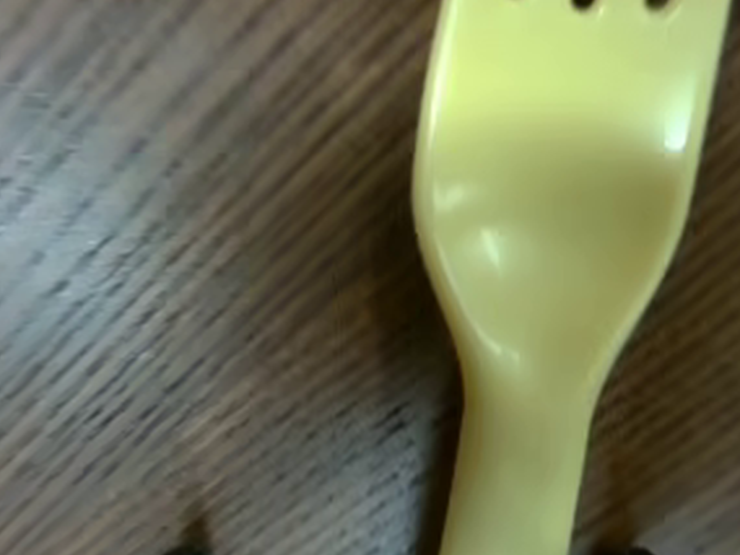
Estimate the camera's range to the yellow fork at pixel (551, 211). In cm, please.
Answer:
Approximately 7.6 cm.
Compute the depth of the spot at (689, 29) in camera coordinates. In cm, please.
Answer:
Roughly 7.1 cm from the viewpoint.
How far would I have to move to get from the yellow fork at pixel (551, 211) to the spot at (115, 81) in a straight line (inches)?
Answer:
Approximately 1.7 in.
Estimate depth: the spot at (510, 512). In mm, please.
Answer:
Maybe 83 mm.
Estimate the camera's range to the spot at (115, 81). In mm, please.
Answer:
Close to 82 mm.
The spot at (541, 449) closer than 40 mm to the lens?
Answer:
no
